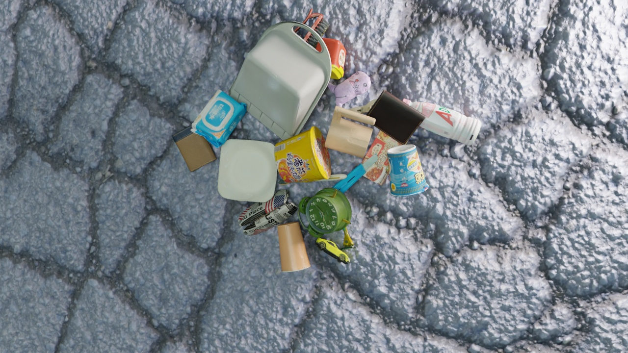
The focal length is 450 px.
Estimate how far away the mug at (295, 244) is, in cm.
119.3
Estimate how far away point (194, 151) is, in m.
1.212
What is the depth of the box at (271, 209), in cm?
120.5
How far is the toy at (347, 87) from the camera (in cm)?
114.9
